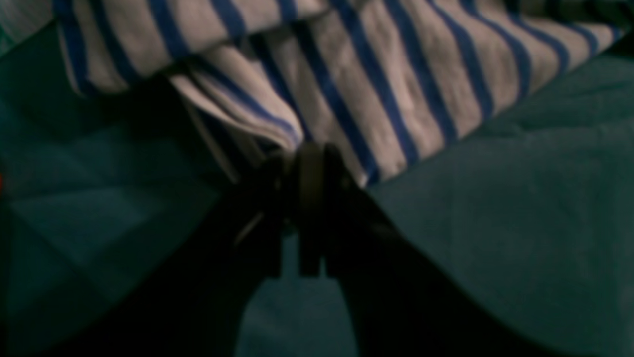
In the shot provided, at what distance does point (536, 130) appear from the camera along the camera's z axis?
0.473 ft

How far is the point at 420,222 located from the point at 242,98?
0.092 metres

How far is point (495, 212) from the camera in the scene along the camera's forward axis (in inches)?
5.71

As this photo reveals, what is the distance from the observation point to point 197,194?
0.126 metres

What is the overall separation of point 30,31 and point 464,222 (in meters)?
0.192

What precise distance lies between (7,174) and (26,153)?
0.44 inches

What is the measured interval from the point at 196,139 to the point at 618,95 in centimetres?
18.9

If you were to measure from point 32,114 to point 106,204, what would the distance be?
4.4 cm

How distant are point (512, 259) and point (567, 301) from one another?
1.52 inches

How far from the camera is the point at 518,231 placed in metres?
0.147

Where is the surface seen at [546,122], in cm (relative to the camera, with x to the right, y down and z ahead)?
(10.2, -2.5, 14.4)

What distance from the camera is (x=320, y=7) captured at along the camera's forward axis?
4.45 inches

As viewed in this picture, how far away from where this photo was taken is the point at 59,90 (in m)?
0.117

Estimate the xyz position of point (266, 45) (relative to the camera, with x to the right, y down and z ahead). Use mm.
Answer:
(-19, -49, 116)

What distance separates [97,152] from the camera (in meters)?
0.121

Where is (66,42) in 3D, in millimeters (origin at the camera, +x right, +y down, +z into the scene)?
(-85, -46, 103)

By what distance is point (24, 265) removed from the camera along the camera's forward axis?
0.120m

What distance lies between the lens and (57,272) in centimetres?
12.2
